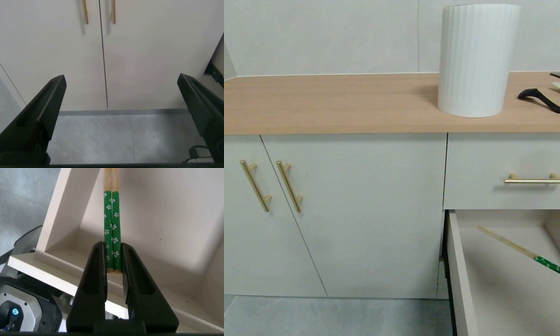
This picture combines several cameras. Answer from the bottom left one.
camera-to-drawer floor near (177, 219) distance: 14.9 inches.
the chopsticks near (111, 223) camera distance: 7.1 inches.
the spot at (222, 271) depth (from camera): 12.1 inches.
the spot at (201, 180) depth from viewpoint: 14.1 inches.
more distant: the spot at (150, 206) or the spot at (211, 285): The spot at (150, 206).
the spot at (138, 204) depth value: 15.2 inches.
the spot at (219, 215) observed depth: 14.2 inches.
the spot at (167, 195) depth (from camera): 14.8 inches.
